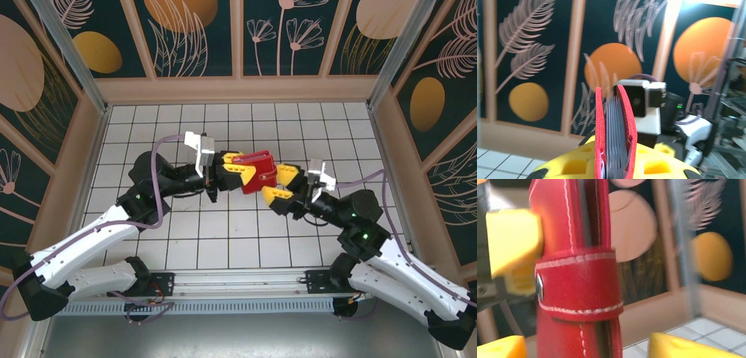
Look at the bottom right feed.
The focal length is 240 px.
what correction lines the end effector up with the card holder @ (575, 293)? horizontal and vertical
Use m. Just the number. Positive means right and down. (-0.004, -0.030)
